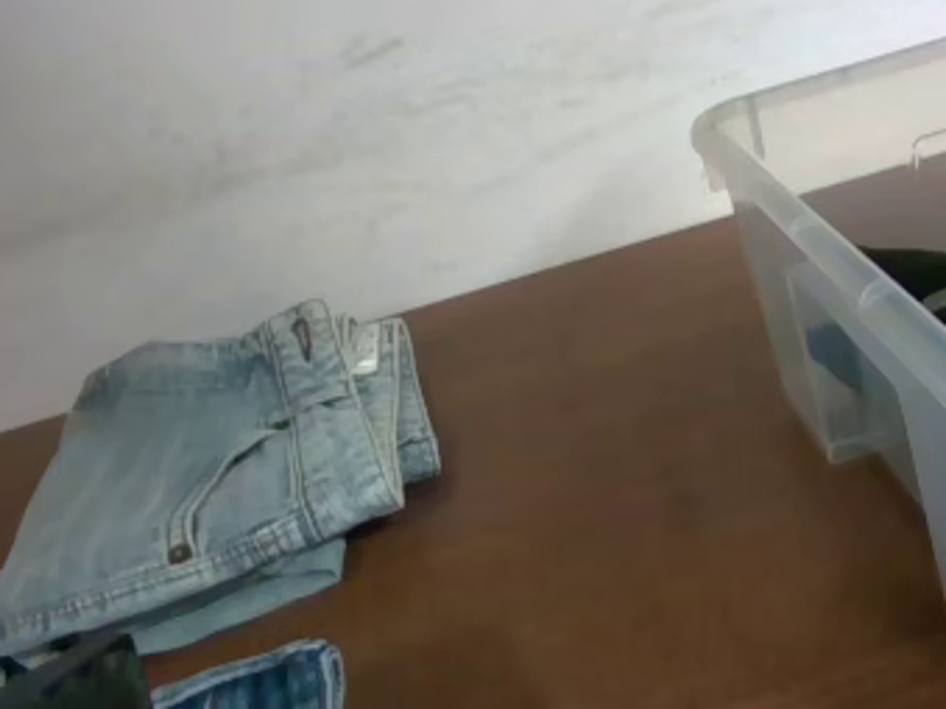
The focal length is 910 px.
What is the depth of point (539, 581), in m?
0.37
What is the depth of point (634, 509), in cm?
39.1
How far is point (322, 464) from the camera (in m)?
0.43
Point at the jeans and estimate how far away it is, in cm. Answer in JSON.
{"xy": [249, 442], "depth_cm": 47.0}
